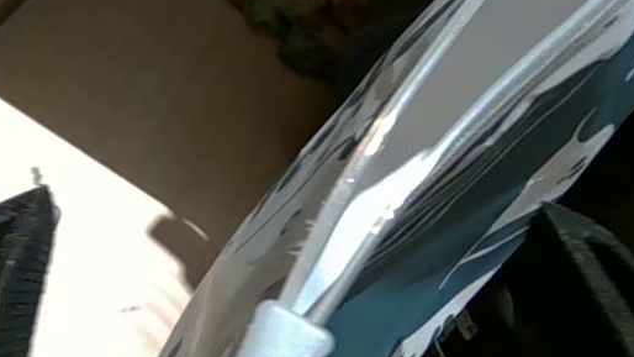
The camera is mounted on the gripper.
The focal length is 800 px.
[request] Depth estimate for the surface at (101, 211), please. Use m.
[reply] It's 0.37 meters away.
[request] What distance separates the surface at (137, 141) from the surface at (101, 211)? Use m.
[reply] roughly 1.17 meters
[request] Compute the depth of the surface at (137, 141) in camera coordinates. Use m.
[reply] Approximately 1.51 meters.
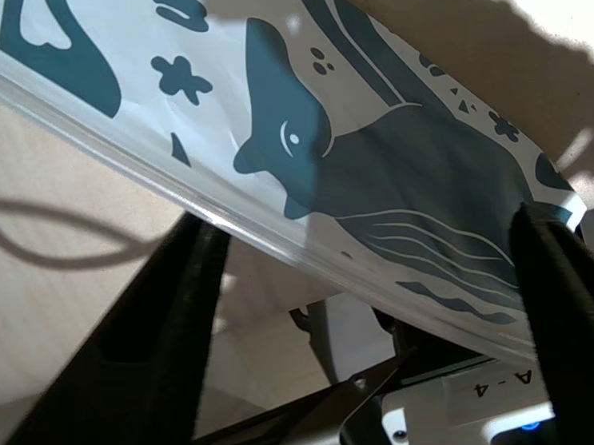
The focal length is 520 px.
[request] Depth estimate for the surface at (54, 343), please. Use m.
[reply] It's 0.23 meters away.
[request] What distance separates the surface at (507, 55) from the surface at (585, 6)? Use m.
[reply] roughly 0.03 meters
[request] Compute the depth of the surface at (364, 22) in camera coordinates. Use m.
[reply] Approximately 0.16 meters.
